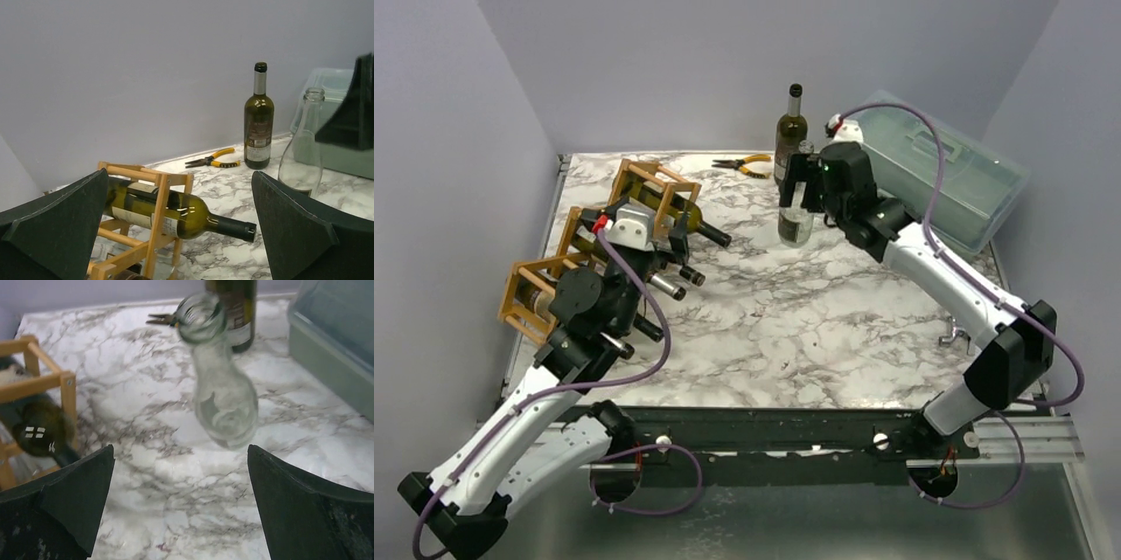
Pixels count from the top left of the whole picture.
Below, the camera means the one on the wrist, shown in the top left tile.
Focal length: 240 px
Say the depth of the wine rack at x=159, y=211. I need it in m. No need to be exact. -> 0.36 meters, roughly.
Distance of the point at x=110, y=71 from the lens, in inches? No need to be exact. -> 24 inches.
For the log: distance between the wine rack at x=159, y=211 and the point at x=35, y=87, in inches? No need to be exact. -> That's roughly 18 inches.
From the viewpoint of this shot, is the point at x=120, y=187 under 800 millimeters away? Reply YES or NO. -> YES
